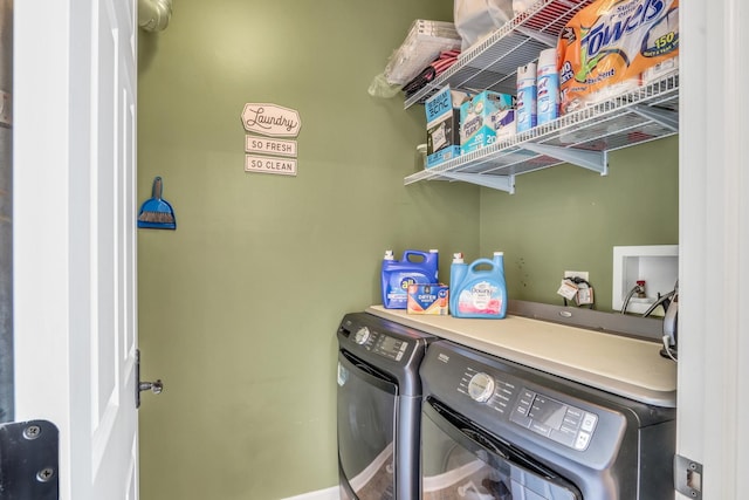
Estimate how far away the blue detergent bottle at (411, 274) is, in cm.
189.9
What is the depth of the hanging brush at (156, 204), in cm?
164.5
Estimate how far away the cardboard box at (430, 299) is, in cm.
173.7
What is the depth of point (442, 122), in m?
1.85
